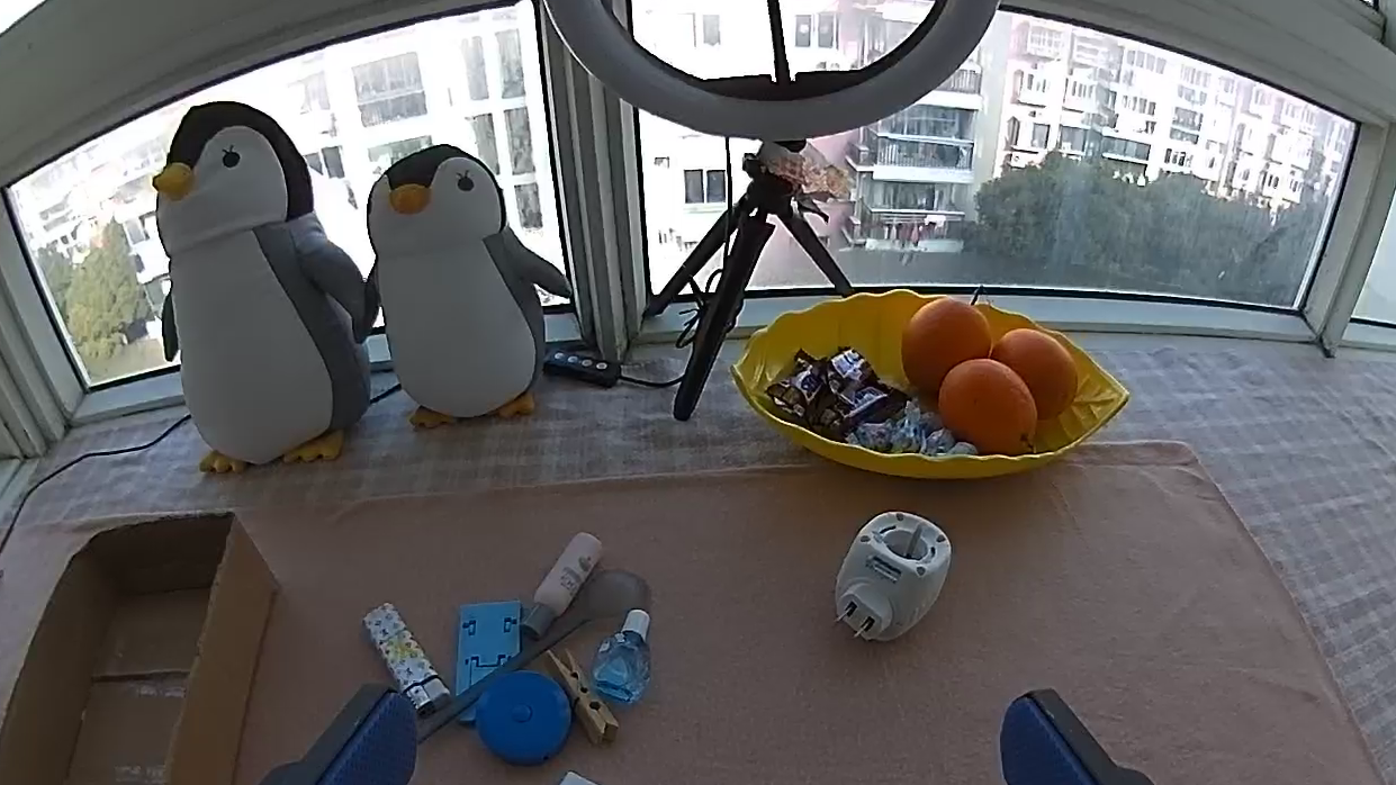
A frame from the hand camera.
<question>If the robot grabbed the patterned lighter when it meant to grab the white plug adapter, did it err to the left or right? Format: JSON</question>
<answer>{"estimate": "left"}</answer>
<question>Would moving the patterned lighter leftward in the camera view bring it horizontally closer to the white plug adapter? Format: JSON</question>
<answer>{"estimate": "no"}</answer>
<question>To move the blue card located at <487, 638> toward the middle of the image, do I slide it right or left? Format: JSON</question>
<answer>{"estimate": "right"}</answer>
<question>Which side edge, left or right, would the open cardboard box located at <140, 675> leave the frame through if it took the shortest horizontal path out? Format: JSON</question>
<answer>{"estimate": "left"}</answer>
